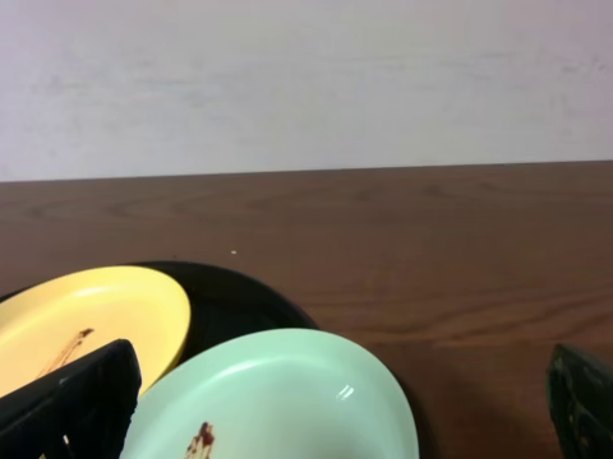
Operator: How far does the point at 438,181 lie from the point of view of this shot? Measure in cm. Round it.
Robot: 57 cm
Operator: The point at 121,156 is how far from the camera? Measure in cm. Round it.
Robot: 65 cm
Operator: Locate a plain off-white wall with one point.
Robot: 341,77
